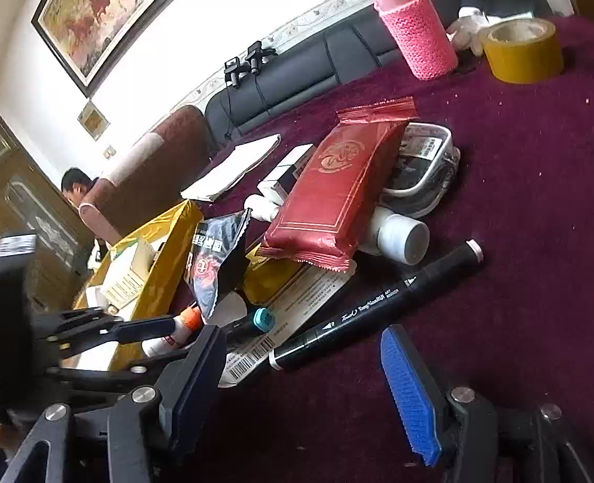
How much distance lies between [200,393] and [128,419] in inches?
1.01

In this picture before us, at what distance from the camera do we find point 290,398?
0.174 meters

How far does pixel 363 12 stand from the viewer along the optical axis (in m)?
1.132

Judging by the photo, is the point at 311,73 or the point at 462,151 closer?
the point at 462,151

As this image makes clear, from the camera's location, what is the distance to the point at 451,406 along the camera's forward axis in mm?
70

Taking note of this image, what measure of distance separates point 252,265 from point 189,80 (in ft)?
6.117

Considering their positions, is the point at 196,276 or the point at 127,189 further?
the point at 127,189

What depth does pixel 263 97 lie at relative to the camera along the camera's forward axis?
1.413 metres

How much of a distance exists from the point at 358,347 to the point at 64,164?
3289 millimetres

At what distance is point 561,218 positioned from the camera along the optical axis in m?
0.144

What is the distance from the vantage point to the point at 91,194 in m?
1.193

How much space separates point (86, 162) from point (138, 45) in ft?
4.281

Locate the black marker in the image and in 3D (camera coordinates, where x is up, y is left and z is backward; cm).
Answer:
(370, 310), at (-3.8, -4.1, -17.3)

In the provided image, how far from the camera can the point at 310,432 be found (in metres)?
0.149

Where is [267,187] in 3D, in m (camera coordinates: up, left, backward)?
(0.057, 0.031, -0.336)

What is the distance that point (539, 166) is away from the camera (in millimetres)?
181

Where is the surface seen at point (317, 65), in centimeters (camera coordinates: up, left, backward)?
(77.2, -8.8, -125.9)

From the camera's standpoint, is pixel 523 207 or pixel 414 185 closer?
pixel 523 207
